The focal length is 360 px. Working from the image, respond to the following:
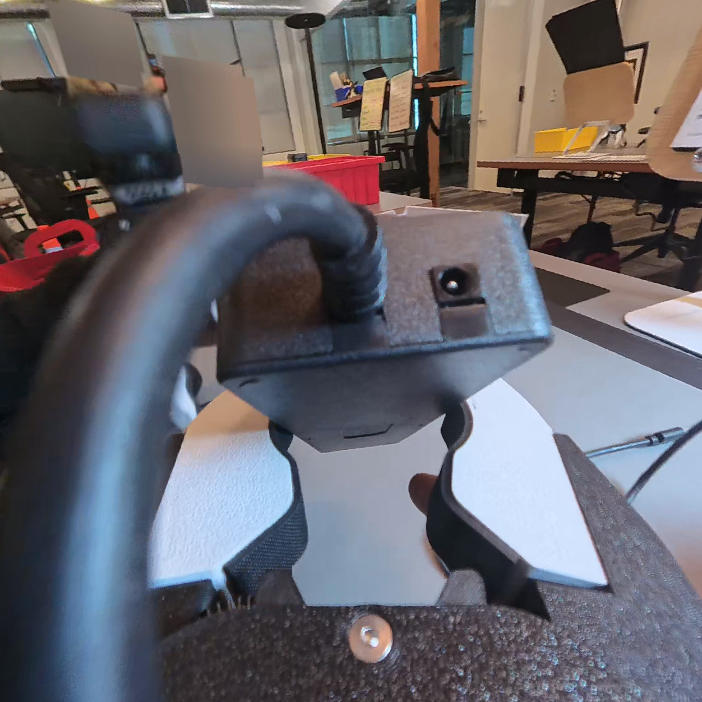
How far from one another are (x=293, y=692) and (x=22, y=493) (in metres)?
0.04

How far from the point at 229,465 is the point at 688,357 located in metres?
0.43

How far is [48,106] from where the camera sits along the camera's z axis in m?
4.14

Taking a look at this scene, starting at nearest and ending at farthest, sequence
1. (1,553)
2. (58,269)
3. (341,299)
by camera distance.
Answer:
(1,553)
(341,299)
(58,269)

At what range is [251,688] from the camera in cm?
4.2

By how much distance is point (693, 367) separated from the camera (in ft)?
1.04

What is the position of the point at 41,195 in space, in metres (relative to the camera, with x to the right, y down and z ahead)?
(-2.735, -1.354, 3.546)

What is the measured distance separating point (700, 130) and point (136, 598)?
50.5cm

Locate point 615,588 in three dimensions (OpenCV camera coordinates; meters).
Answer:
(0.043, 0.038, 0.053)

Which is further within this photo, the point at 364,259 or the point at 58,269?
the point at 58,269

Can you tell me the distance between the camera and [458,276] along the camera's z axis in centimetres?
5.4

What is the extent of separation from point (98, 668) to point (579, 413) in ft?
1.09

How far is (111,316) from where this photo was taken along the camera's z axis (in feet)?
0.11

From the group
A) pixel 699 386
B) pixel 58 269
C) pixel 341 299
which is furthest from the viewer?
pixel 58 269

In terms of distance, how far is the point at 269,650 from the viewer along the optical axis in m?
0.04

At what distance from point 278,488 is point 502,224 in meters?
0.06

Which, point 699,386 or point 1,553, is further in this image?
point 699,386

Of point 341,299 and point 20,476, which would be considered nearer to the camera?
point 20,476

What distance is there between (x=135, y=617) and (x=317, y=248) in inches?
1.73

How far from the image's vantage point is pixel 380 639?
4.7 cm

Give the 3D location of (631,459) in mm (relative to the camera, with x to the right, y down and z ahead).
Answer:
(200, 78, 240)

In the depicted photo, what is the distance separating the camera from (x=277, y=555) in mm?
68

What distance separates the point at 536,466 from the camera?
7.7cm
